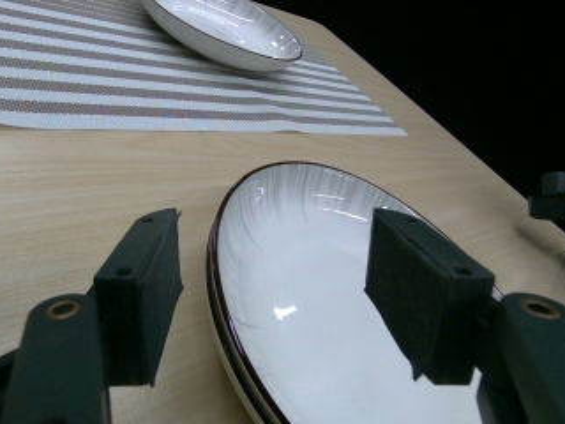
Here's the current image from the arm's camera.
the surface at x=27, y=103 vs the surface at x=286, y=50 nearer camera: the surface at x=27, y=103
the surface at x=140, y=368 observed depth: 7.2 cm
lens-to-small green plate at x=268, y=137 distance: no small green plate in view
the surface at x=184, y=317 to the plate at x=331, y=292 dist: 8.7 cm
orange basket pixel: not visible
